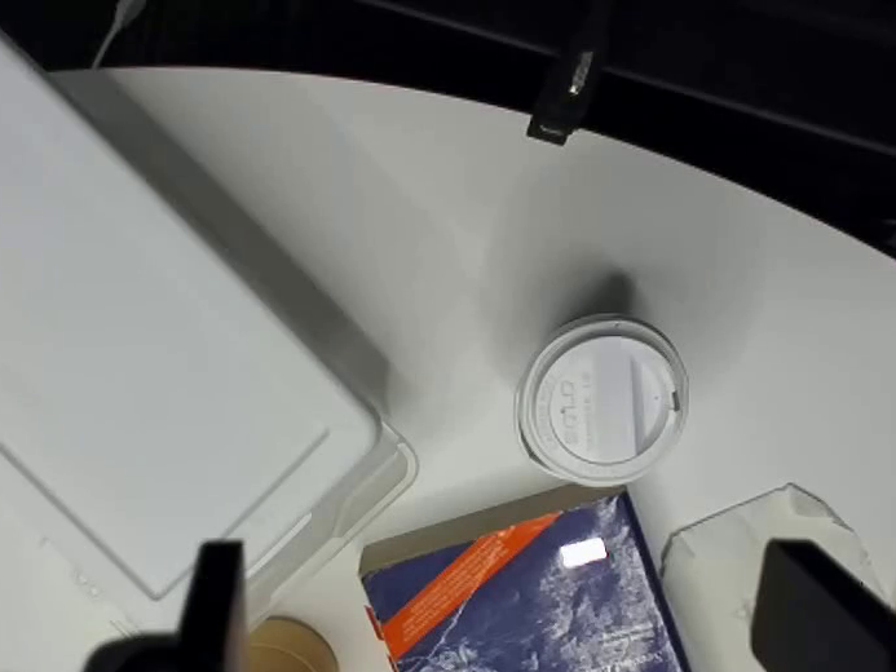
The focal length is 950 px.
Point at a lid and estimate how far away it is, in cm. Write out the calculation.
Location: (601, 392)
Edges: (603, 318), (603, 485)
Size in pixels = 485 - 318 = 167 px
Actual size: about 9.1 cm
Distance = focal length * actual size / size in pixels = 950 * 9.1 / 167 = 51.8 cm
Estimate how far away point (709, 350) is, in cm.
61.6
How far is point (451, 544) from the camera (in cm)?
64.9
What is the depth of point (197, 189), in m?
0.639
